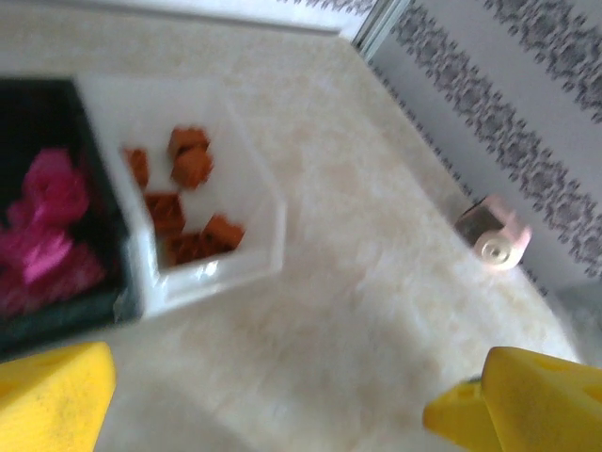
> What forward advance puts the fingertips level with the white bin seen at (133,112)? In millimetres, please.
about 259 millimetres
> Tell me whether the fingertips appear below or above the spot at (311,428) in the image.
above
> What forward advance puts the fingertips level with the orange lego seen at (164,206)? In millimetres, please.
about 220 millimetres
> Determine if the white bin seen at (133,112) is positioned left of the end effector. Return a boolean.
true
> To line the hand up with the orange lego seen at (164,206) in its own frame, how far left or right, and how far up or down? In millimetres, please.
113 millimetres to the left; 49 millimetres down
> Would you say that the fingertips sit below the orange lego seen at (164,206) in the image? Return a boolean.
true
